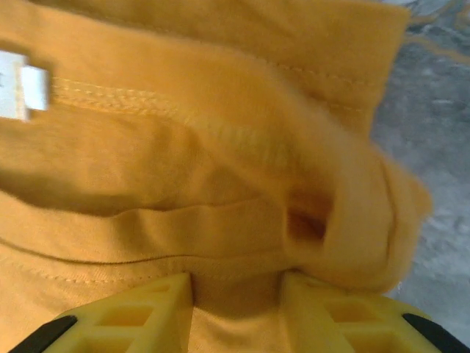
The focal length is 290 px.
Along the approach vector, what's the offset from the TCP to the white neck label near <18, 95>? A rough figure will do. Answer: 2 cm.
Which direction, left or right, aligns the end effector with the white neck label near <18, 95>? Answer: Left.
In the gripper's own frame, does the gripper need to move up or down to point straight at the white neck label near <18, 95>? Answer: Up.
